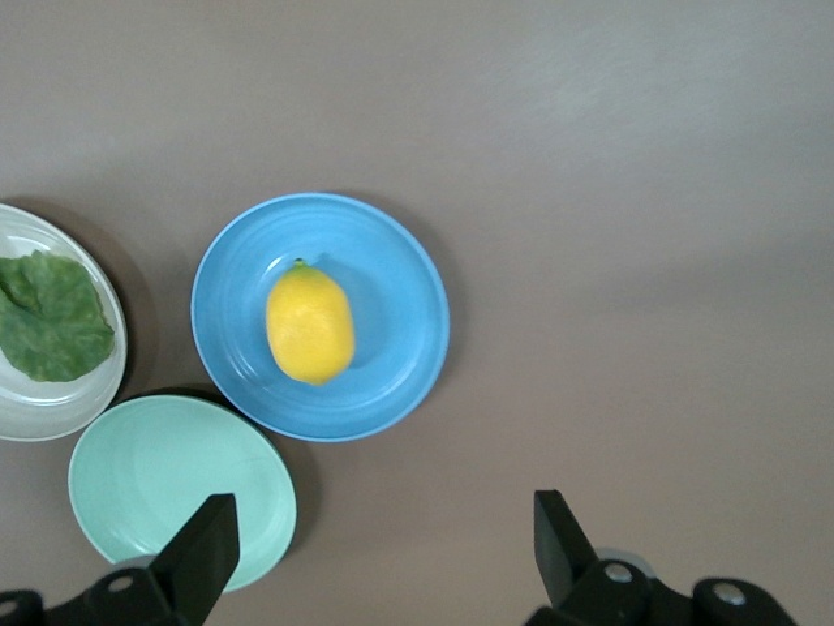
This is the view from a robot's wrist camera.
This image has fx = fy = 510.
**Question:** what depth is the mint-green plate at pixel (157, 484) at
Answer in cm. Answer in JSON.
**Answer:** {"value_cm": 43.9}

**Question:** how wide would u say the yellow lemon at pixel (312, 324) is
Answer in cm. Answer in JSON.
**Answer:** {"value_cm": 6.0}

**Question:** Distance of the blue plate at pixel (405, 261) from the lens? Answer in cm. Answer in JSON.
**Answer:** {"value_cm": 37.5}

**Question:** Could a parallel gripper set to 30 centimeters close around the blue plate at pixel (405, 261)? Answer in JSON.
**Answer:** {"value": true}

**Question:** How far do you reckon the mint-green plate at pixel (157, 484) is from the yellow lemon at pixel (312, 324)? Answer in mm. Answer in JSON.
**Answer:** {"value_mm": 235}

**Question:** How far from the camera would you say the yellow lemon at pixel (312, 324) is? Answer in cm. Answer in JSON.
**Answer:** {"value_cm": 33.9}

